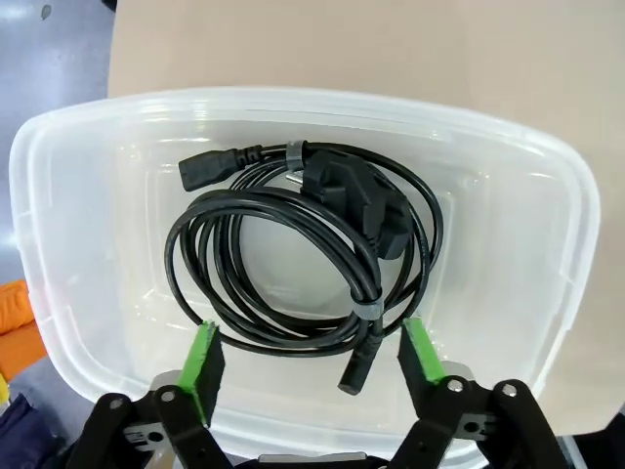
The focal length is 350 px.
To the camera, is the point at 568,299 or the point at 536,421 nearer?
the point at 536,421

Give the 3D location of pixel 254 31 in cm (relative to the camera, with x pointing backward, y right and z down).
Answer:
(-22.5, -4.2, -15.3)

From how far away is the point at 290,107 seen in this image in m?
0.13

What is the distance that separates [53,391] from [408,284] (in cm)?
252.4

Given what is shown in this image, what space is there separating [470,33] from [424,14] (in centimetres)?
3.5

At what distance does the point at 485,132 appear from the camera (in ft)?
0.41

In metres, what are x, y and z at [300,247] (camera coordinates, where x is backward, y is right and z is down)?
(-0.263, -0.008, 0.005)

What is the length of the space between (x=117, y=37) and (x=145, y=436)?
11.94 inches

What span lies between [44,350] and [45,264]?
118.0 cm

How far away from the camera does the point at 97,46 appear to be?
43.90 inches

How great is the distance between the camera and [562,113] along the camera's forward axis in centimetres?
20.6

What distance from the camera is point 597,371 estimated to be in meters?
0.27

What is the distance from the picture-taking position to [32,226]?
0.609ft

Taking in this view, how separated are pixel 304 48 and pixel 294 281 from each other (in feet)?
0.57

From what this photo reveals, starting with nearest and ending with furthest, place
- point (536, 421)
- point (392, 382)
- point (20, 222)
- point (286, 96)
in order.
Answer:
point (536, 421) < point (286, 96) < point (20, 222) < point (392, 382)

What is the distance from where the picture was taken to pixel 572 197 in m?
0.13

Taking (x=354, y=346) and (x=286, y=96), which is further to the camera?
(x=354, y=346)

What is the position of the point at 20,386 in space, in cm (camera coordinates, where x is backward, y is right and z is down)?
(-186.2, -220.8, 110.5)

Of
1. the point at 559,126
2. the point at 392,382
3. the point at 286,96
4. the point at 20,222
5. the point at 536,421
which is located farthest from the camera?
the point at 392,382

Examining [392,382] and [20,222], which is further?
[392,382]

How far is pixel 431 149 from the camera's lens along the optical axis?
227 mm

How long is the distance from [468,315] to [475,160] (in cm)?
12.0

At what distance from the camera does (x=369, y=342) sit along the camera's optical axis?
224 millimetres
